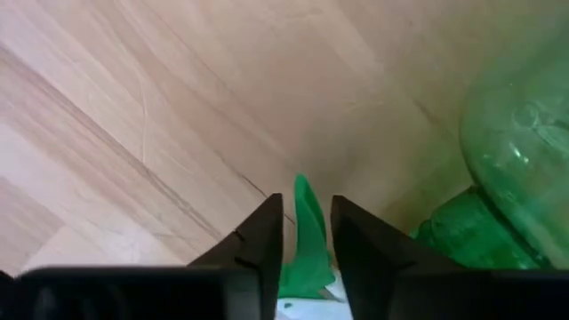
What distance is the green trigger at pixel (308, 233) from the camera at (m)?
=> 0.113 m.
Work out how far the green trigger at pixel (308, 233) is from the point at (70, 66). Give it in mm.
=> 105 mm.
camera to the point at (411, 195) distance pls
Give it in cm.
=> 11.4 cm.
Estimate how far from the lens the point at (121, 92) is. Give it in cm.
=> 10.3 cm.
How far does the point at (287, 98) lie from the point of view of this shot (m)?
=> 0.102 m.
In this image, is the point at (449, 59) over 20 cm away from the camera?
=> No.
